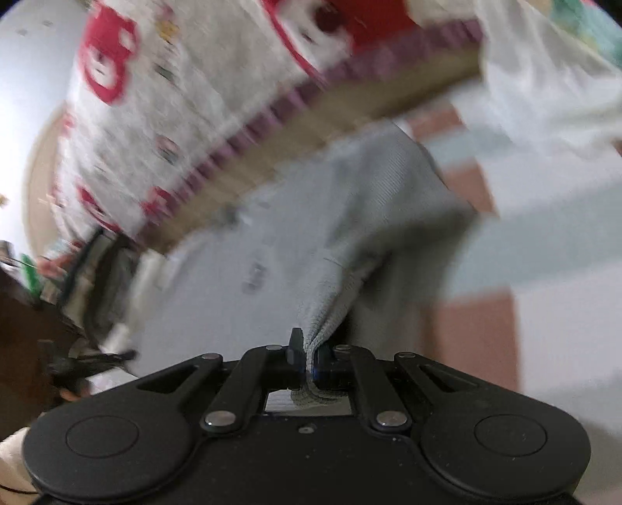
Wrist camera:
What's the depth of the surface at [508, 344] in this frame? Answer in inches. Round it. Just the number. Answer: 5
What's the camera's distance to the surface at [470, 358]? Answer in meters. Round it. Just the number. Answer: 0.15
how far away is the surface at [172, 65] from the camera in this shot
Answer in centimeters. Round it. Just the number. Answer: 36
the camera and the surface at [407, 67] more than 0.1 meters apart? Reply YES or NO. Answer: YES.
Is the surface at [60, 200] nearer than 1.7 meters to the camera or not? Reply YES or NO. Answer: YES.
